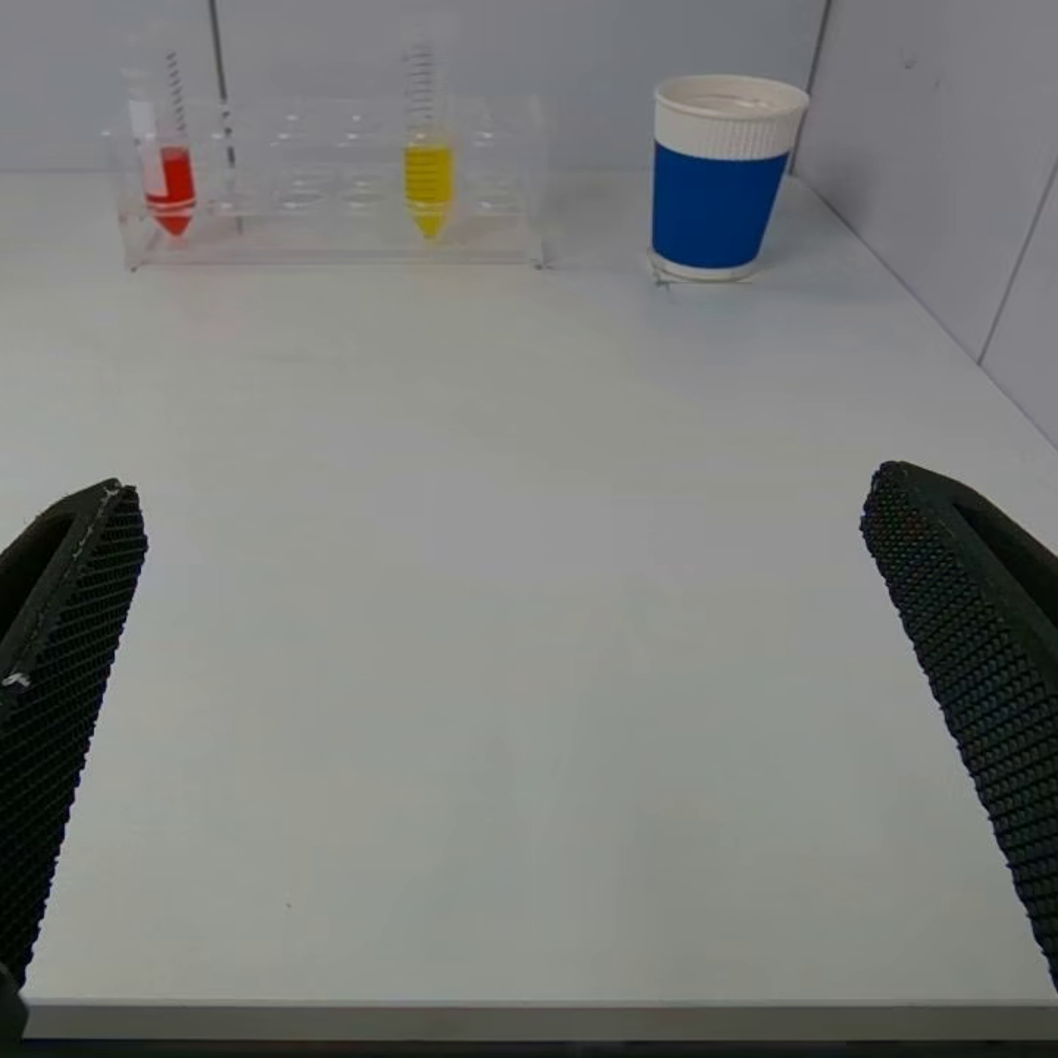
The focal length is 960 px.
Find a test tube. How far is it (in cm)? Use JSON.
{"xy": [159, 115], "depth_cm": 50.0}
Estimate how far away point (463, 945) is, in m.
0.222
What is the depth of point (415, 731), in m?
0.274
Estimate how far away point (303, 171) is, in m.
0.586
